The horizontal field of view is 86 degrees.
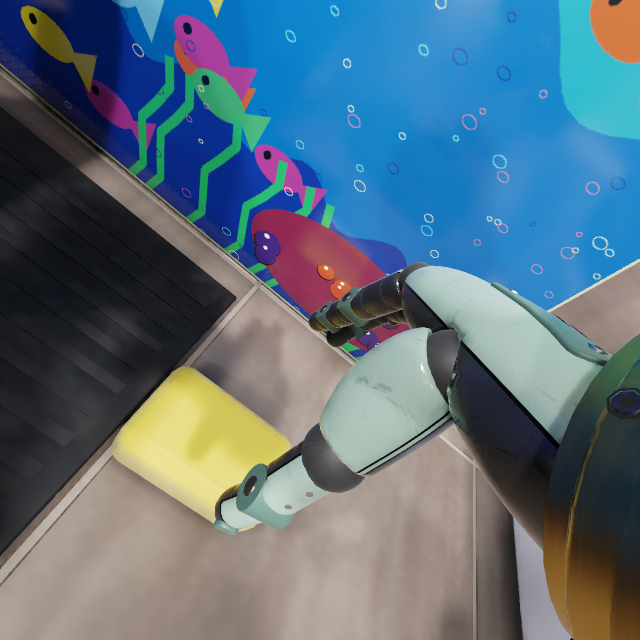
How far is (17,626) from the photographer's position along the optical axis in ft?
0.520

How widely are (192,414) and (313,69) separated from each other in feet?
0.809

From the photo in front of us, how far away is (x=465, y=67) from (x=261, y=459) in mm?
282

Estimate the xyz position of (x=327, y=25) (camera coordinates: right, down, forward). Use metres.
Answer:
(0.005, -0.192, 0.224)

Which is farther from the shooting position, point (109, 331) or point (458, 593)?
point (458, 593)

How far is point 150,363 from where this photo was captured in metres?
0.248

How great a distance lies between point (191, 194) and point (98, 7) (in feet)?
0.460

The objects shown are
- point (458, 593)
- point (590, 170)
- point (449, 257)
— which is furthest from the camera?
point (458, 593)

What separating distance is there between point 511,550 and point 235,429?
35.7 centimetres

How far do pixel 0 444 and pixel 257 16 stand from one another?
303 mm

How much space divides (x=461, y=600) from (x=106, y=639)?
0.933 feet

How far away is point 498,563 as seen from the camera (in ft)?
1.167

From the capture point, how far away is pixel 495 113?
0.225m

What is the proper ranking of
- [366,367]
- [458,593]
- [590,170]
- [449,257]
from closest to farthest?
[366,367] < [590,170] < [449,257] < [458,593]

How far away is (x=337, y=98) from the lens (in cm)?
24.5

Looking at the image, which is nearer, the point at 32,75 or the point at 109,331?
the point at 109,331

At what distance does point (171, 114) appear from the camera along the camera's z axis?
0.284 meters

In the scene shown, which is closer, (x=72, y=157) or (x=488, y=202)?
(x=488, y=202)

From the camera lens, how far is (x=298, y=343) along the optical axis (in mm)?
349

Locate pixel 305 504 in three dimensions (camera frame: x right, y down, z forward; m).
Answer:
(-0.004, 0.051, 0.096)

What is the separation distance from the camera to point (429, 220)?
0.898 feet

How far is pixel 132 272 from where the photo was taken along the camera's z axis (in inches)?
10.85

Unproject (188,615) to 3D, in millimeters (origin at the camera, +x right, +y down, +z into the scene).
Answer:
(-75, 168, 195)
